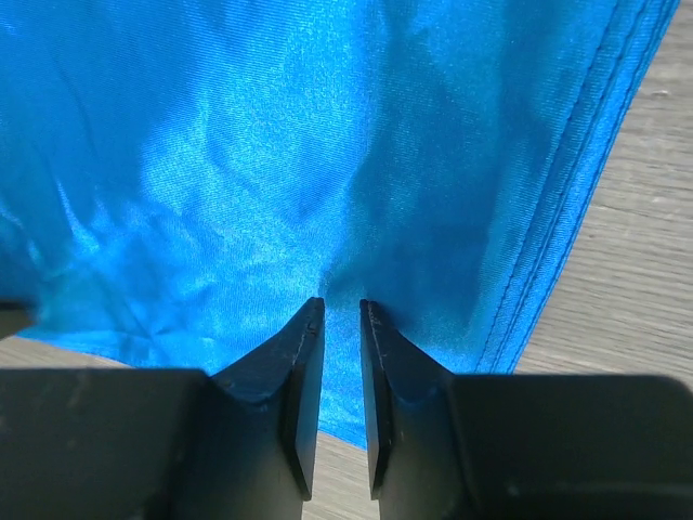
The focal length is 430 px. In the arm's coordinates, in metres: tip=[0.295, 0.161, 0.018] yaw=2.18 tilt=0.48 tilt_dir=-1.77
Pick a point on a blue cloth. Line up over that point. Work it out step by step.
Blue cloth: pixel (341, 309)
Where the gripper would land: (344, 303)
Gap right in the picture: about -0.001 m
Gap up in the picture: about -0.004 m
Picture right, in the arm's axes = (cos(yaw), sin(yaw)) = (cos(2.18), sin(2.18)) = (-0.572, 0.820)
Picture up, in the arm's axes = (-sin(yaw), cos(yaw)) = (-0.820, -0.572)
Move = gap right * picture right + gap up * picture up = -0.001 * (-0.572, 0.820) + (-0.004) * (-0.820, -0.572) = (0.004, 0.001) m
New position = tip + move = (0.295, 0.161) + (0.004, 0.001) = (0.299, 0.162) m
Distance to move = sqrt(0.004^2 + 0.001^2) = 0.004 m
Lined up already (within 0.02 m)? 0.004 < 0.02, so yes
